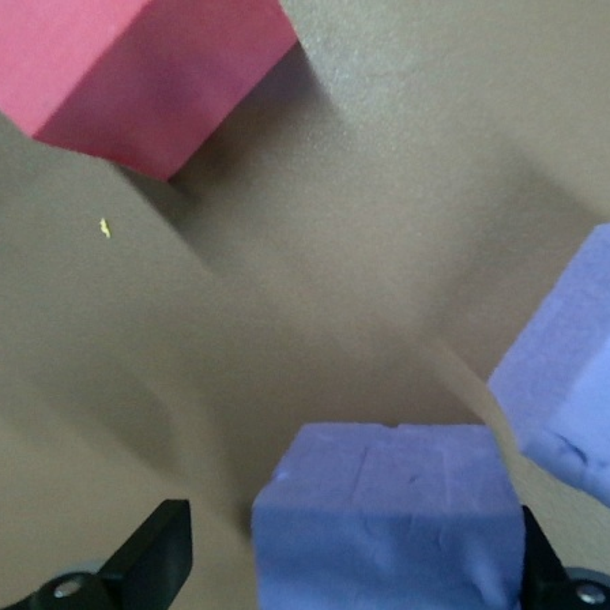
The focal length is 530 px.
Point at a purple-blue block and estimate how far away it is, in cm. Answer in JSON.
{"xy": [390, 530], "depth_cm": 11.6}
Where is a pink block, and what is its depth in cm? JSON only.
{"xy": [128, 82], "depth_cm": 11.3}
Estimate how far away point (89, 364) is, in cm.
17.4
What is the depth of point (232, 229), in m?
0.165
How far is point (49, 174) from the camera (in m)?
0.165
